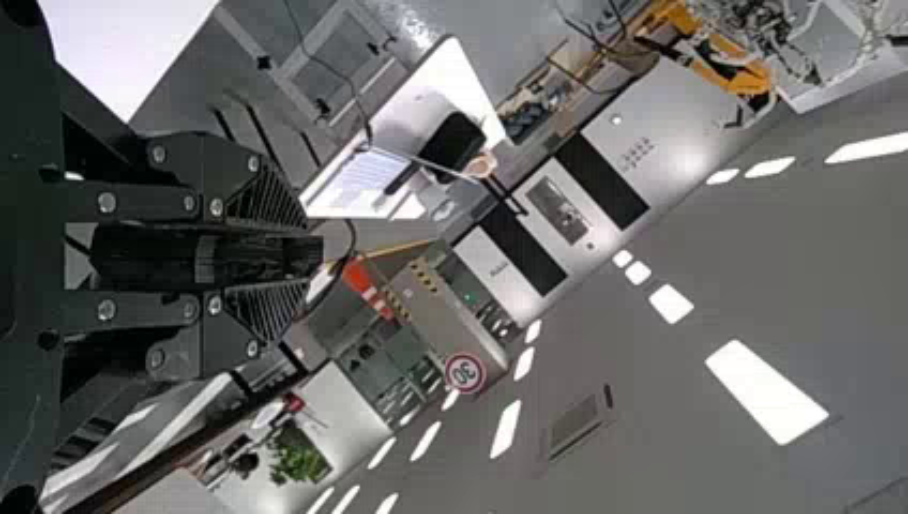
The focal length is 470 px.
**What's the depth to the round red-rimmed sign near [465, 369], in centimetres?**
499.6 centimetres

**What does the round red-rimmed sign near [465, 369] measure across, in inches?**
16.6 inches

